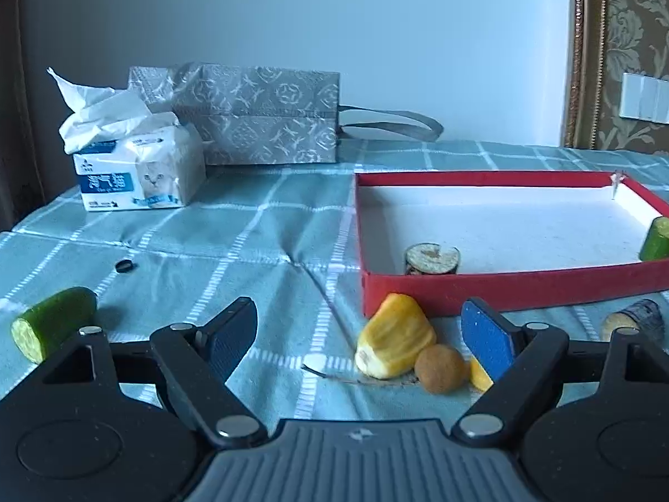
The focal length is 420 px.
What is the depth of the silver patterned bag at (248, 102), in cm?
52.8
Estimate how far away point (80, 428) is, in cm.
5.1
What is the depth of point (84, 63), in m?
0.770
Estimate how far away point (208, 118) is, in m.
0.497
